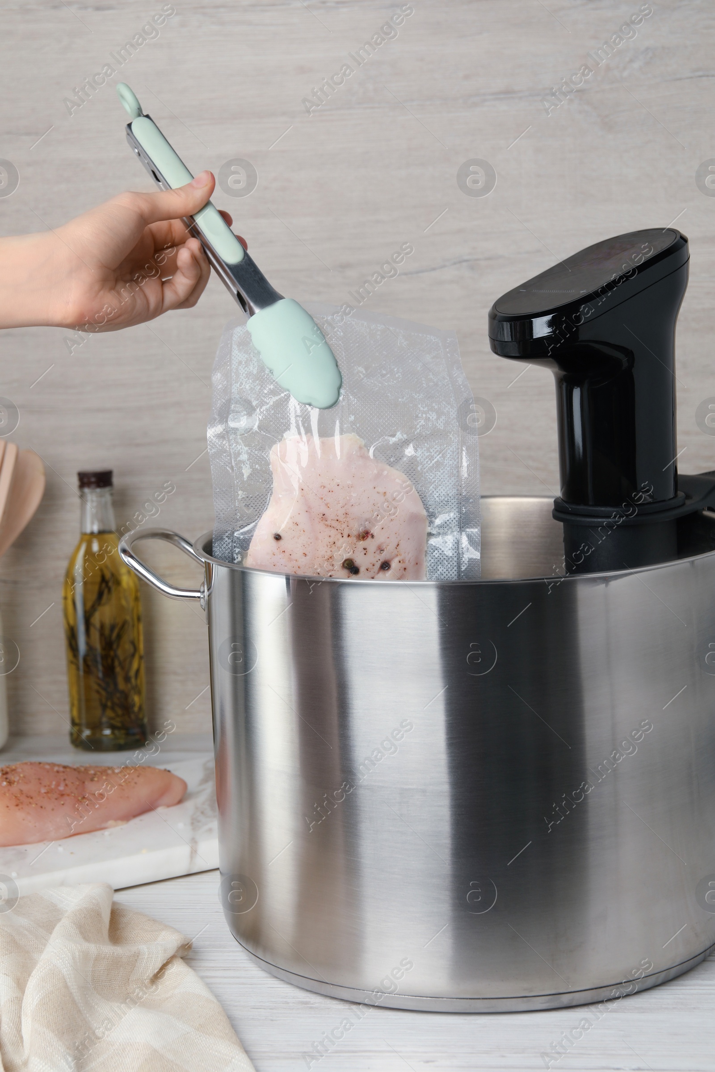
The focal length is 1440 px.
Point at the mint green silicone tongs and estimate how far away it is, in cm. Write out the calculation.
Pixel: (242, 278)
Endpoints: (117, 88), (332, 403)
Size in the image = √((332 - 117)² + (403 - 88)²) = 381 px
Actual size ≈ 22.5 cm
Depth = focal length · actual size / size in the image = 1440 · 22.5 / 381 = 85.0 cm
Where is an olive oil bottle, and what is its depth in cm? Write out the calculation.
Pixel: (103, 630)
Endpoints: (92, 472), (109, 751)
Size in the image = √((109 - 92)² + (751 - 472)²) = 280 px
Actual size ≈ 21.9 cm
Depth = focal length · actual size / size in the image = 1440 · 21.9 / 280 = 112.6 cm
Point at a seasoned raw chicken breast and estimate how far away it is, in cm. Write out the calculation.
Pixel: (340, 515)
Endpoints: (273, 493), (426, 542)
Size in the image = √((426 - 273)² + (542 - 493)²) = 161 px
Actual size ≈ 9.3 cm
Depth = focal length · actual size / size in the image = 1440 · 9.3 / 161 = 83.2 cm
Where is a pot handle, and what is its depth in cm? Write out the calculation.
Pixel: (150, 572)
Endpoints: (127, 534), (203, 598)
Size in the image = √((203 - 127)² + (598 - 534)²) = 99 px
Actual size ≈ 6.0 cm
Depth = focal length · actual size / size in the image = 1440 · 6.0 / 99 = 87.3 cm
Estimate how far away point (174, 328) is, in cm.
114.4
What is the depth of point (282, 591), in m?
0.758
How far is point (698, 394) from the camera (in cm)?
112.9
